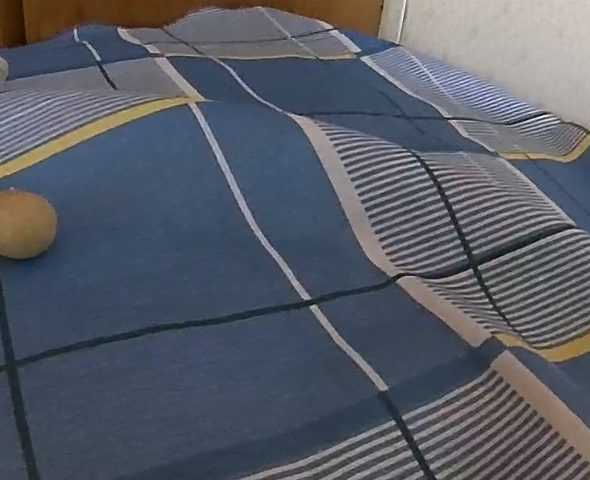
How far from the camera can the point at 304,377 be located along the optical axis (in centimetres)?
14.5

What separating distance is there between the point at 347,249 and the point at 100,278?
3.66 inches

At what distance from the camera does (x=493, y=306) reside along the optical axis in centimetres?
19.3

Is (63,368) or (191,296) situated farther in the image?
(191,296)

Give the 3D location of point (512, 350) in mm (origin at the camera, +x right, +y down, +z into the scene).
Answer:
(71, 30, 153)

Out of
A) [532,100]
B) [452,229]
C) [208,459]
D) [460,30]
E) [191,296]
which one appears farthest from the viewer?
[460,30]

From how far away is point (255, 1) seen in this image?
478 millimetres

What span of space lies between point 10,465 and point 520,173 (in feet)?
1.041

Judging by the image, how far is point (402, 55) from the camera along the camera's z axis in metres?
0.429

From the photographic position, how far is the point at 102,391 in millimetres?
126

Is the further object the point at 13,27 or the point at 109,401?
the point at 13,27

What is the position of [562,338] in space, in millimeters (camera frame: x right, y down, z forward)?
(109, 32, 187)

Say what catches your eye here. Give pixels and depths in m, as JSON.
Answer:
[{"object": "lone tan fruit", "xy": [18, 223], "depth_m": 0.154}]

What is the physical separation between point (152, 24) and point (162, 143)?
0.949ft

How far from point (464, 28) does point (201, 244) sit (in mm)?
433

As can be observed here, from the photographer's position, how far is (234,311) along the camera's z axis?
16.1 cm

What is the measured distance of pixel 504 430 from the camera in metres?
0.134

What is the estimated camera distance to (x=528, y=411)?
0.135 meters
